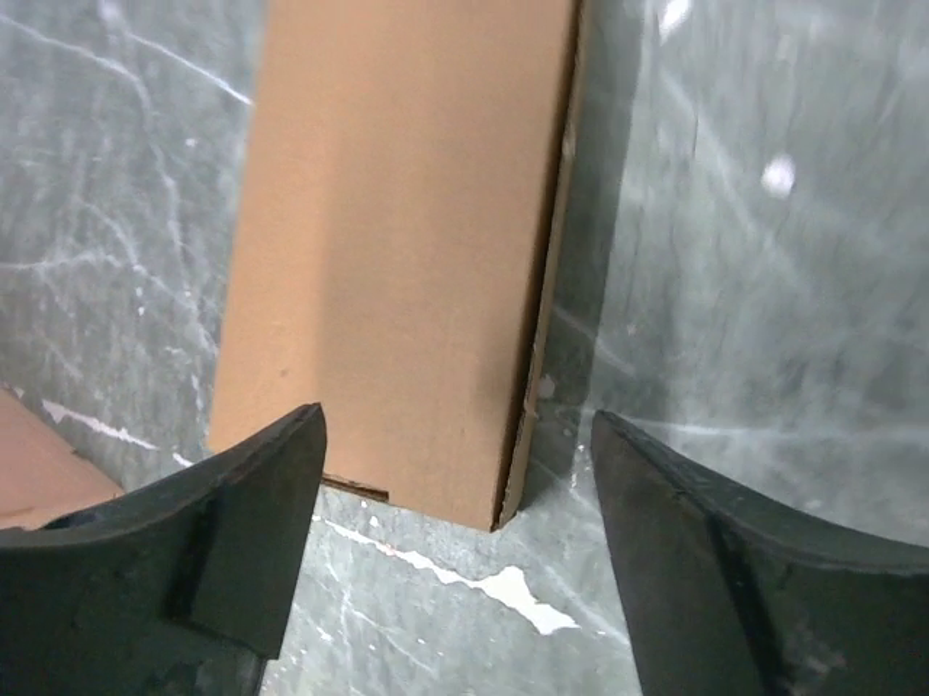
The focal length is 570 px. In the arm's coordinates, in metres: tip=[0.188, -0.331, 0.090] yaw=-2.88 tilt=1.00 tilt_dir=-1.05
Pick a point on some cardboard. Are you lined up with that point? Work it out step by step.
Cardboard: at (392, 276)
Where the gripper would land if it went straight down: (521, 417)
Error right in the picture ≈ -0.045 m
Error up in the picture ≈ 0.050 m
Picture right, in the arm's axes = (cos(yaw), sin(yaw)) = (cos(-2.88), sin(-2.88)) = (-0.966, -0.259)
Picture up, in the arm's axes = (-sin(yaw), cos(yaw)) = (0.259, -0.966)
Move = error right * picture right + error up * picture up = -0.045 * (-0.966, -0.259) + 0.050 * (0.259, -0.966) = (0.056, -0.037) m
New position = tip + move = (0.188, -0.331) + (0.056, -0.037) = (0.244, -0.368) m
Length of the move = sqrt(0.056^2 + (-0.037)^2) = 0.067 m
Lined up (within 0.02 m)? 0.067 >= 0.02, so no
